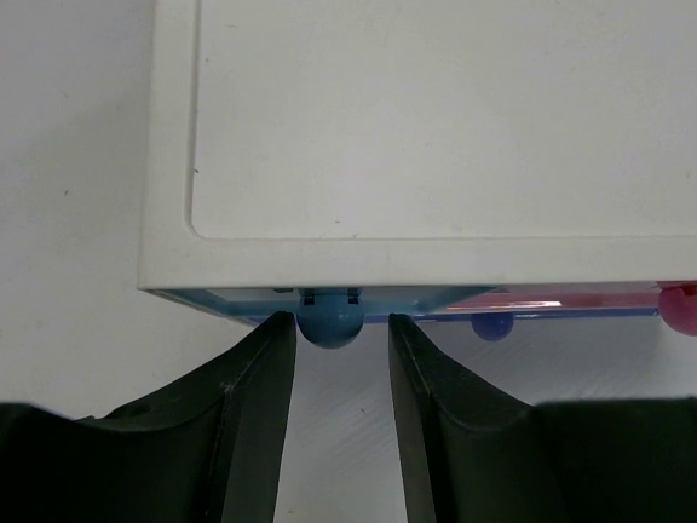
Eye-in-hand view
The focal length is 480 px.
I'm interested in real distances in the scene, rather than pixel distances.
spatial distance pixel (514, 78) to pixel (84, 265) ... 0.23 meters
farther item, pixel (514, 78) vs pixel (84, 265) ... Pixel (84, 265)
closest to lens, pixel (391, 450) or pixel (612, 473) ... Pixel (612, 473)
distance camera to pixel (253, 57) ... 0.10 meters
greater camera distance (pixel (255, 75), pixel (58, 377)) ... Pixel (58, 377)
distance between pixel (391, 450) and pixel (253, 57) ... 0.20 meters
